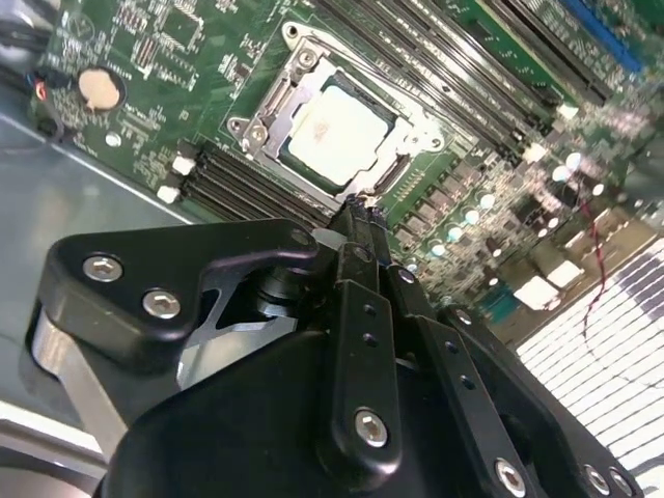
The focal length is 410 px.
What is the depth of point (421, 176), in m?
0.23
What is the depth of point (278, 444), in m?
0.06
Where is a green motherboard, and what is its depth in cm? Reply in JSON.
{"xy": [515, 90], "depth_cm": 20.9}
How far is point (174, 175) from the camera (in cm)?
21.9
